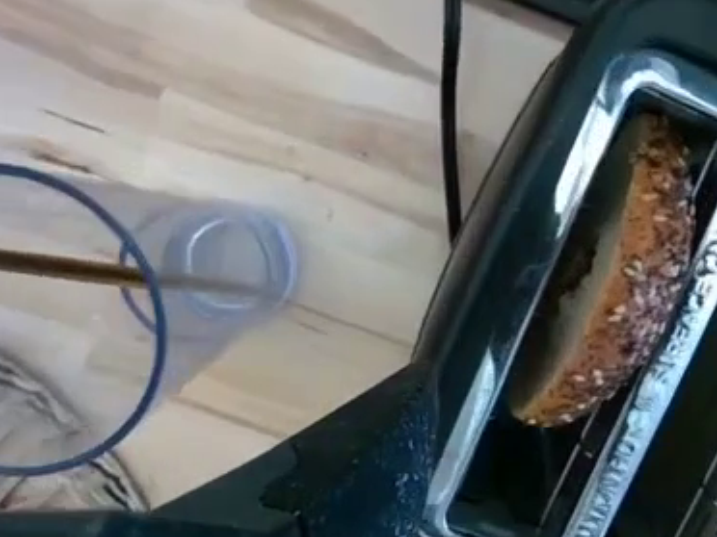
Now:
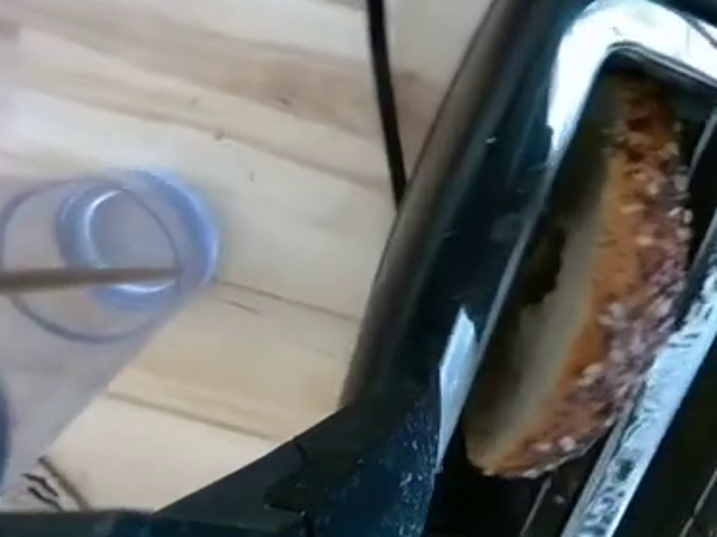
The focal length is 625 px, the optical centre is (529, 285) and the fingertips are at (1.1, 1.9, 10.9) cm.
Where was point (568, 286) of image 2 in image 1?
[600, 263]
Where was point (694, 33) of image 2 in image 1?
[698, 78]
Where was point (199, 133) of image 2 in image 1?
[291, 177]
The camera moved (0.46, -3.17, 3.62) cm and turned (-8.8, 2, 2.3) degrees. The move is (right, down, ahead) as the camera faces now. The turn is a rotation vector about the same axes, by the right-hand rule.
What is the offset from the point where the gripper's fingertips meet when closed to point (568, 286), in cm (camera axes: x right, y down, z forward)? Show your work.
In image 1: (600, 263)
Lens distortion: small
Without the rotation = (600, 263) rotated by (8.8, -2, -2.3) degrees = (576, 163)
Parallax in y = 163 - 286 = -123 px
Pixels from centre = 163 - 285 = -122 px
Depth = (focal length × move down - pixels from centre × move ahead) / parallax = (625 × (-3.17) - (-122) × 3.62) / (-123) = (-1981.25 - (-441.64)) / (-123) = -1539.61 / (-123) = 12.5 cm
Right of the camera = (x - centre x) × depth / focal length = (568 - 529) × 12.5 / 625 = 0.8 cm
Down from the camera = (y - centre y) × depth / focal length = (286 - 285) × 12.5 / 625 = 0.0 cm
From the fingertips = (right, down, depth) - fingertips = (0.8, 0.0, 12.5) - (1.1, 1.9, 10.9) = (-0.3, -1.9, 1.6) cm
Would the fingertips close on that exact spot? no
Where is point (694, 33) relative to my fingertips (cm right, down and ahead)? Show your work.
In image 1: (698, 78)
Lens distortion: small
Without the rotation = (698, 78) rotated by (8.8, -2, -2.3) degrees = (674, -39)
Parallax in y = -39 - 33 = -72 px
Pixels from centre = -39 - 285 = -324 px
Depth = (focal length × move down - pixels from centre × move ahead) / parallax = (625 × (-3.17) - (-324) × 3.62) / (-72) = (-1981.25 - (-1172.88)) / (-72) = -808.37 / (-72) = 11.2 cm
Right of the camera = (x - centre x) × depth / focal length = (694 - 529) × 11.2 / 625 = 3.0 cm
Down from the camera = (y - centre y) × depth / focal length = (33 - 285) × 11.2 / 625 = -4.5 cm
From the fingertips = (right, down, depth) - fingertips = (3.0, -4.5, 11.2) - (1.1, 1.9, 10.9) = (1.9, -6.4, 0.3) cm
Would the fingertips close on that exact spot? no
